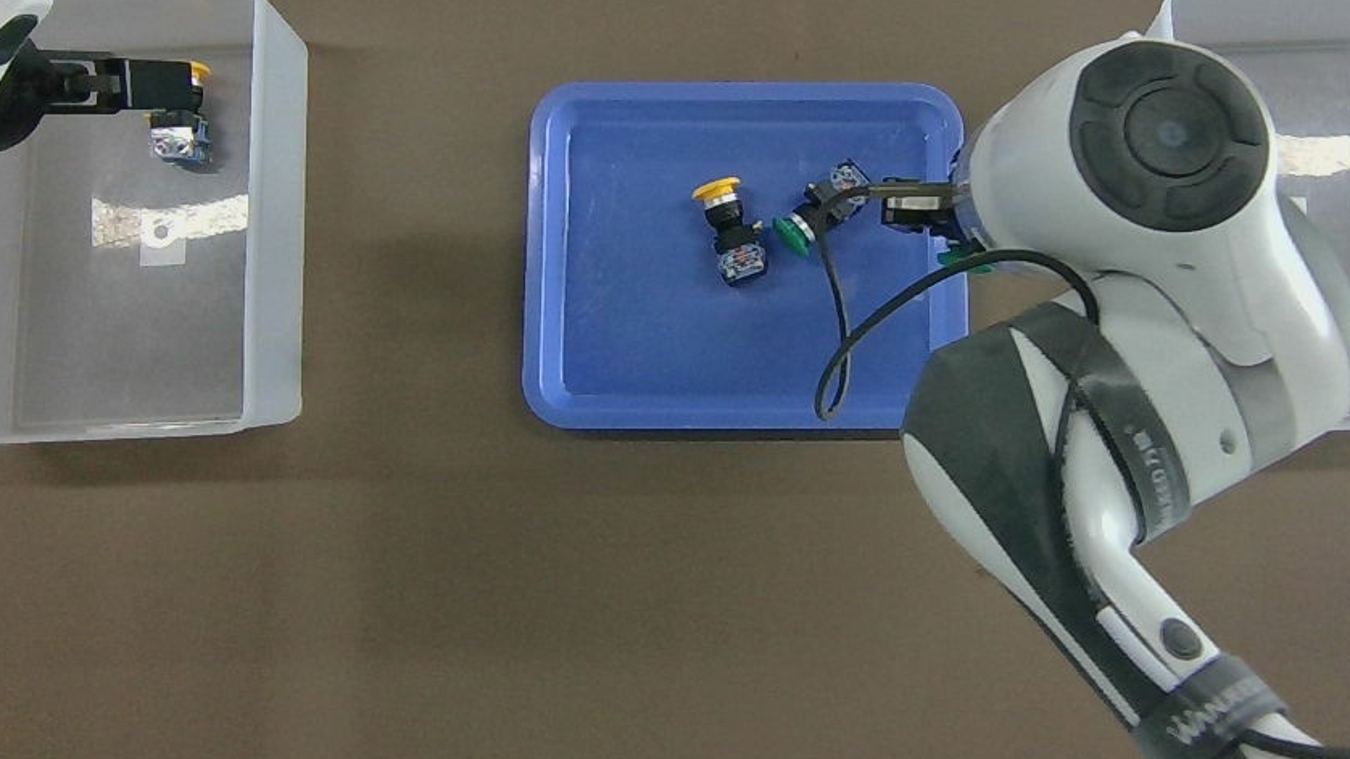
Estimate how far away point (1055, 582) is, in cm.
39.2
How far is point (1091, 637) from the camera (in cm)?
38.1
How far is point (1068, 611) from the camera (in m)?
0.387
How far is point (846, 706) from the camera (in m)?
0.834
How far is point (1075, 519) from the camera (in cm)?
39.8
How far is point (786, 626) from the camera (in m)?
0.847
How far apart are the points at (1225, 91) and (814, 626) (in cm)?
58.6
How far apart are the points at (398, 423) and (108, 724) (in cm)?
29.9
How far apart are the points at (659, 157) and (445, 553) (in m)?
0.350
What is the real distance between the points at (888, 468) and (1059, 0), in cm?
40.9
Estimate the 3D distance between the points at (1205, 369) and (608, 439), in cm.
54.7
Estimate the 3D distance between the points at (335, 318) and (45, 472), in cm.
24.7
